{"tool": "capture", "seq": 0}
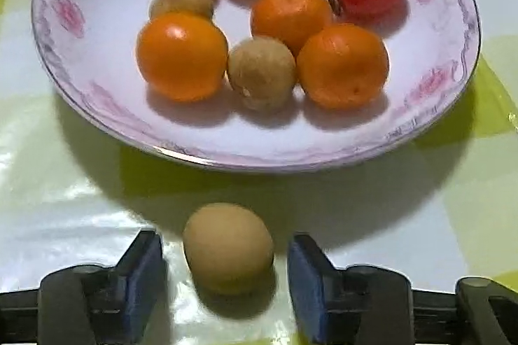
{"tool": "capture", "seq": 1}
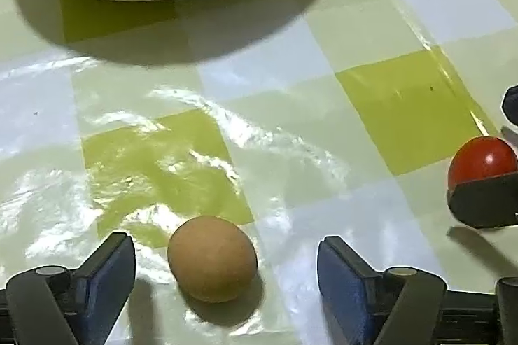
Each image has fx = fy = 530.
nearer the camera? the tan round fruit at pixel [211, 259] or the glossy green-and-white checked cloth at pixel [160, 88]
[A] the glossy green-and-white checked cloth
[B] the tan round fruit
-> [B] the tan round fruit
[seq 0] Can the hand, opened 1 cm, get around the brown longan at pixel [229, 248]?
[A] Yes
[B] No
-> [B] No
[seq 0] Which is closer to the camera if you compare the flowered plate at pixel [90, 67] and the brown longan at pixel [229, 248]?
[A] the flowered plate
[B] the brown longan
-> [B] the brown longan
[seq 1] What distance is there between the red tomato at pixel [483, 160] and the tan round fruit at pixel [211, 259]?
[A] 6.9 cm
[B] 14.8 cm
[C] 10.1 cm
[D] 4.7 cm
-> [C] 10.1 cm
